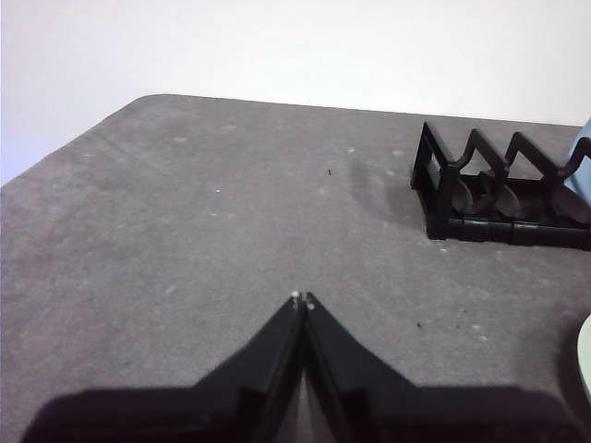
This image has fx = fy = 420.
Question: Measured from the camera, is the point at [58, 135] farther than the point at [533, 298]? Write 1 for yes and 0 for no.
Answer: 1

Question: The point at [43, 254] — depth (centimeters)? Just the number.
Answer: 34.7

Question: If I'm looking through this camera, how far away is the point at [103, 280] (centimeters)? Just the number.
Answer: 32.4

